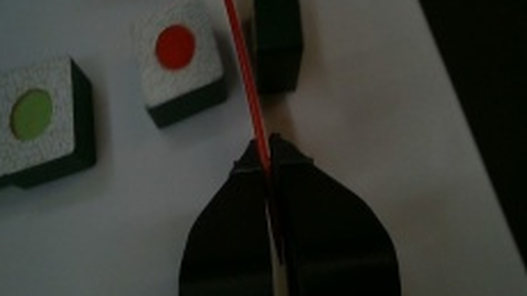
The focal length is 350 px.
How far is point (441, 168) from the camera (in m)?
0.17
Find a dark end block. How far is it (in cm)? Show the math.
Position in the image: (278, 44)
Endpoints: (253, 25), (301, 25)
Apparent size = 301 - 253 = 48 px
Physical size ≈ 2.0 cm
Depth = focal length × physical size / apparent size = 350 × 2.0 / 48 = 14.6 cm
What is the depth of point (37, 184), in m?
0.17
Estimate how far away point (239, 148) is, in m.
0.17
